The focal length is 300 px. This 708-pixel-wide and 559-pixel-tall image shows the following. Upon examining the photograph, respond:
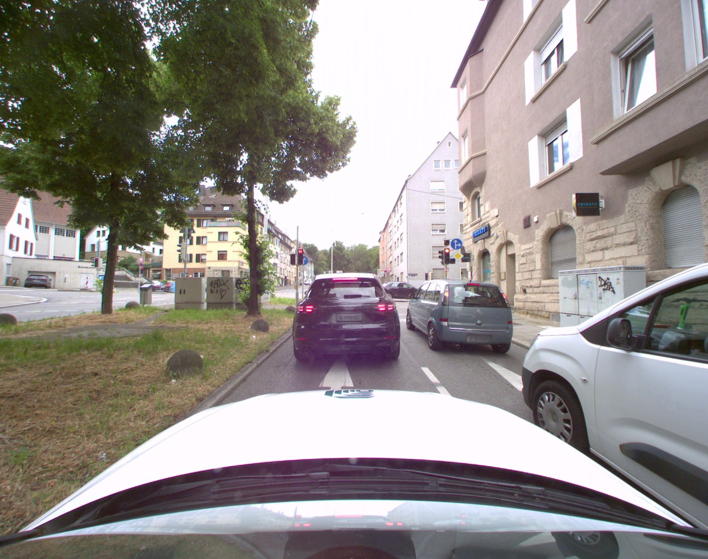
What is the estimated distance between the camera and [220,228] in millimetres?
46720

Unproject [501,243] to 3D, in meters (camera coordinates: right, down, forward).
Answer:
(6.73, -1.63, 13.85)

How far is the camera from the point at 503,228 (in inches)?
532

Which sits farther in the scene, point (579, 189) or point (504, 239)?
point (504, 239)

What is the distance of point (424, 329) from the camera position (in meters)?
7.48

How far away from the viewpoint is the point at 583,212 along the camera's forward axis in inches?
322

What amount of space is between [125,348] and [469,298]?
665 cm

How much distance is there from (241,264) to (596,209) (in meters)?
45.5

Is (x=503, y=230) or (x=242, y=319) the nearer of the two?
(x=242, y=319)

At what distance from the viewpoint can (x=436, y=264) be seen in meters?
36.2

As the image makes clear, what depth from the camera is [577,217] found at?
360 inches

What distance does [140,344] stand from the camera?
515cm

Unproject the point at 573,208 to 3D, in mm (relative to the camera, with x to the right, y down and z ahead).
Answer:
(6001, -1918, 8321)

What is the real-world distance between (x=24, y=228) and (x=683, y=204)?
5406 cm

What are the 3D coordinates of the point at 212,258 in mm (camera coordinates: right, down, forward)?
(-22421, -3295, 46443)

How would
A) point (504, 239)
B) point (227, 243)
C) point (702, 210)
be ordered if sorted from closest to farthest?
point (702, 210) < point (504, 239) < point (227, 243)

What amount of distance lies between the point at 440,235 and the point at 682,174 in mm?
30556

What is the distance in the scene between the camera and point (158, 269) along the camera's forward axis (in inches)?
2031

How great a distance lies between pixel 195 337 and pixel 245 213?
4956 millimetres

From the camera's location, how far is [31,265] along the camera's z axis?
32.7 metres

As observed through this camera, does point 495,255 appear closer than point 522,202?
No

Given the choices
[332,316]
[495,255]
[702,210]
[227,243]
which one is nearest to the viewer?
[332,316]

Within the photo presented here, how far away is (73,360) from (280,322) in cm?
563
